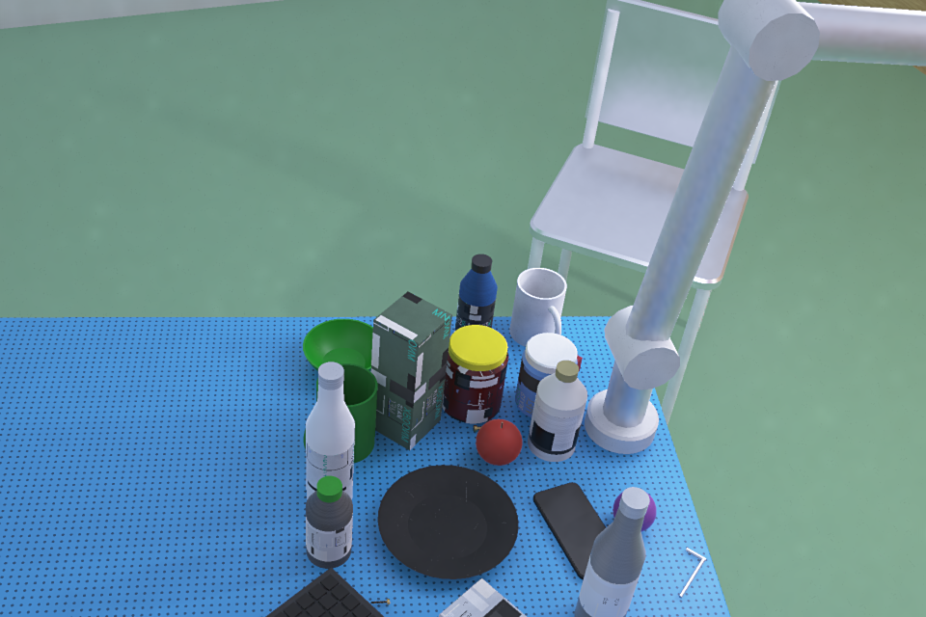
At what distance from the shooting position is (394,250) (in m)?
2.99

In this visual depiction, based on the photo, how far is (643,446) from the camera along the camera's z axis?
149.3 cm

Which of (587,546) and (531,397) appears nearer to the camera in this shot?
(587,546)

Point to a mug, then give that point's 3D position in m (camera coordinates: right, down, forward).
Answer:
[534,308], at (0.108, 0.001, 1.592)

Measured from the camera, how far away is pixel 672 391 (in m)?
2.48

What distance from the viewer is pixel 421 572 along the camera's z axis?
4.248 ft

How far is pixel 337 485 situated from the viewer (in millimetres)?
1248

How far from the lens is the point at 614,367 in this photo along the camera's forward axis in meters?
1.45

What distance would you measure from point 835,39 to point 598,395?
0.61 meters

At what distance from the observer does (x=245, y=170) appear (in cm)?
322.0

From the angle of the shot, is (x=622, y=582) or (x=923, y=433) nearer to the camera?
(x=622, y=582)

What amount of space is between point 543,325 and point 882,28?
2.170ft

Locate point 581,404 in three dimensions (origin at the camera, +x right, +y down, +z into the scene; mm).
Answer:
(158, 128, 1412)

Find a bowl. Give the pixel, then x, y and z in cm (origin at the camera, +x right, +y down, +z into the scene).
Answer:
(340,343), at (-18.6, 5.3, 160.1)

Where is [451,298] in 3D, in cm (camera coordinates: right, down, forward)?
(-3.0, -2.7, 285.3)

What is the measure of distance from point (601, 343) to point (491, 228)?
58.22 inches

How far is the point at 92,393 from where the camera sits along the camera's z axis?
149.0 cm

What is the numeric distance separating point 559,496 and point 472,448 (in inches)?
5.65

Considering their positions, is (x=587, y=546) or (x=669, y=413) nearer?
(x=587, y=546)
